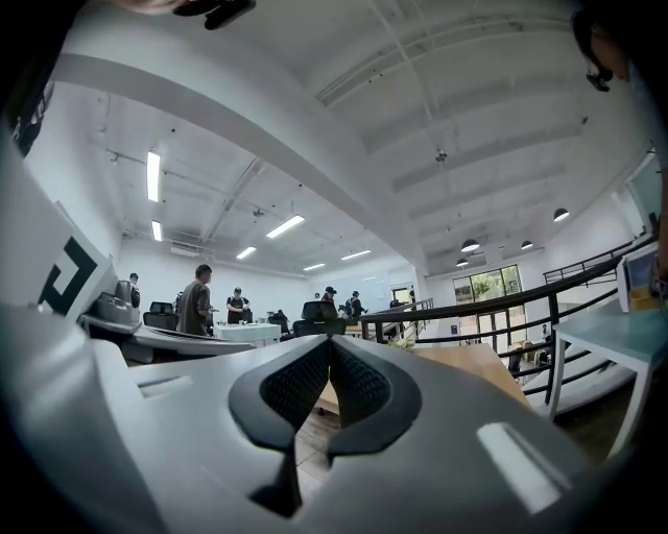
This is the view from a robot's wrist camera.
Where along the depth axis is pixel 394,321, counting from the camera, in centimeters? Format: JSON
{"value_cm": 126}
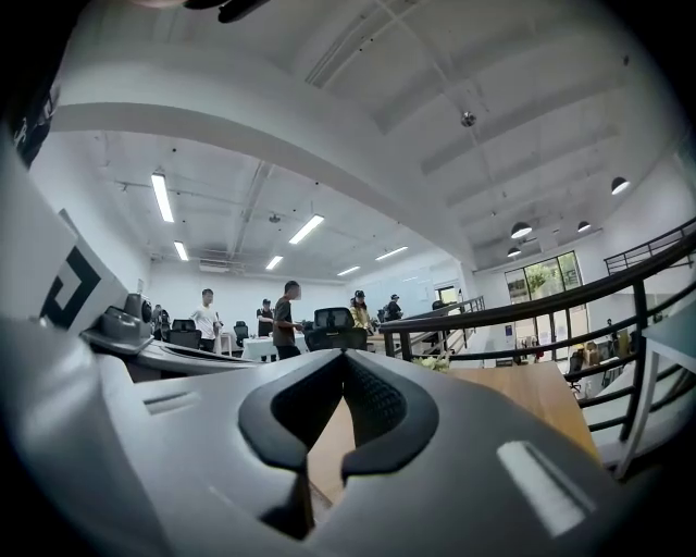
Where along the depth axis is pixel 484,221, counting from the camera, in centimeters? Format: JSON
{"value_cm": 466}
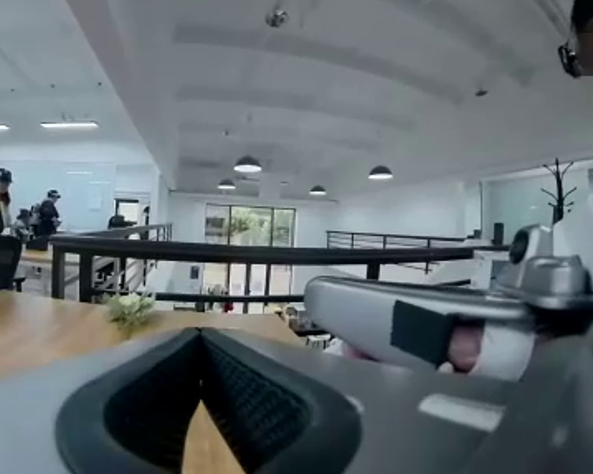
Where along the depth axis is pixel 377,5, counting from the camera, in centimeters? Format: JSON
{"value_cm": 257}
